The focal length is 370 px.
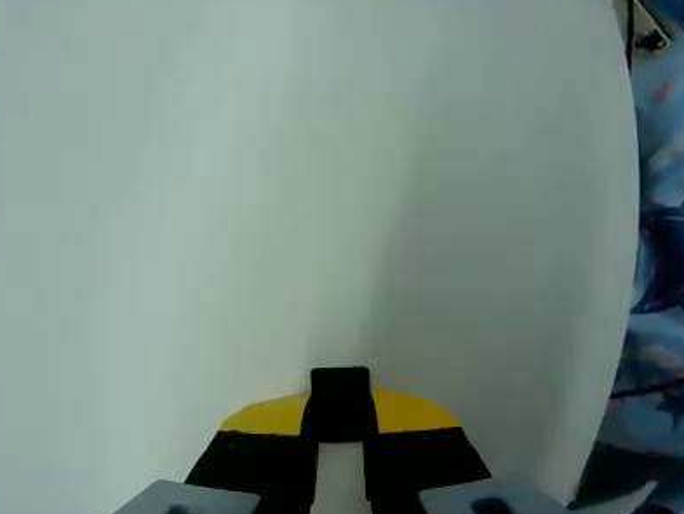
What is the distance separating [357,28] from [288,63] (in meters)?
0.035

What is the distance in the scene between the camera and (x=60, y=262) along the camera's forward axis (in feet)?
0.365

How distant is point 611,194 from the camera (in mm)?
140

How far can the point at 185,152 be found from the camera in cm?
12.1

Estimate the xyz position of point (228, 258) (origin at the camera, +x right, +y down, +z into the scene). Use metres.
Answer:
(-0.038, 0.001, 0.120)

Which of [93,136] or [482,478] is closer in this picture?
[482,478]

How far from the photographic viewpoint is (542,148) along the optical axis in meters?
0.137

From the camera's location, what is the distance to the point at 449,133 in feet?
0.435

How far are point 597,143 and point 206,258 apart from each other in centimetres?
18.1

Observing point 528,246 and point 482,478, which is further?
point 528,246

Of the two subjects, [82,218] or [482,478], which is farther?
[82,218]

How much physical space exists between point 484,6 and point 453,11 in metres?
0.021

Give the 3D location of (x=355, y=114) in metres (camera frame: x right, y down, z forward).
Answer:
(0.005, -0.053, 0.129)

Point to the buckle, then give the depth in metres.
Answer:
[342,391], 0.110 metres

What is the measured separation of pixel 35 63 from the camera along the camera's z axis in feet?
0.376

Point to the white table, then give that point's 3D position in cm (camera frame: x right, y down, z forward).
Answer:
(190, 169), at (-5.4, -3.0, 12.0)

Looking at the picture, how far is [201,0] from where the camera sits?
0.127 m

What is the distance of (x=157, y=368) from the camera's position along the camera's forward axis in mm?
113

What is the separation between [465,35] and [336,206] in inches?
4.01
